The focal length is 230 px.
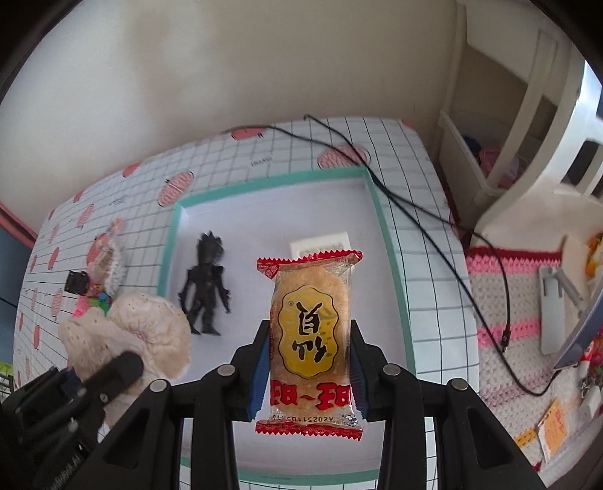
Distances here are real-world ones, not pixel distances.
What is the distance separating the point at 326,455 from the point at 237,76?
1.737 ft

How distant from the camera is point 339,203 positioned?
0.26 m

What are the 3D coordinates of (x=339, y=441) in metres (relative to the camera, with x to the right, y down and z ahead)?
(0.032, 0.159, 0.164)

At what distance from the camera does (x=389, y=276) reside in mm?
219

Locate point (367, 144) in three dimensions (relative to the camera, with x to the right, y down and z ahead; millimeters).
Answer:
(94, -180, 307)

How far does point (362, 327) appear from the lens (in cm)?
20.5

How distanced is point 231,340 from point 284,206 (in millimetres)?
164

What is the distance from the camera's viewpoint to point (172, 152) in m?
0.37

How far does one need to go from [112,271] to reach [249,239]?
213 millimetres

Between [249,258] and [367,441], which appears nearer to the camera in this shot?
[367,441]

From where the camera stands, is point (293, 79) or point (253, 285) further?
point (293, 79)

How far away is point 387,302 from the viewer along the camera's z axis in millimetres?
211

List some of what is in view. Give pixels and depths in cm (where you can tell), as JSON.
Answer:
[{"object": "cloth", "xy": [128, 336]}, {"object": "tray", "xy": [170, 241], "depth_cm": 26.2}, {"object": "black cable", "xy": [415, 215]}, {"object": "rice cracker packet", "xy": [311, 332], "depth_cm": 10.0}]

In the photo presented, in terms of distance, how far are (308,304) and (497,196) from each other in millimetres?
325

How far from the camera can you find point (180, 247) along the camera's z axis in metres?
0.27

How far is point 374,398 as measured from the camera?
2.61 inches

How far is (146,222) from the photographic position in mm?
301

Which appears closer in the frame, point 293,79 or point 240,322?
point 240,322
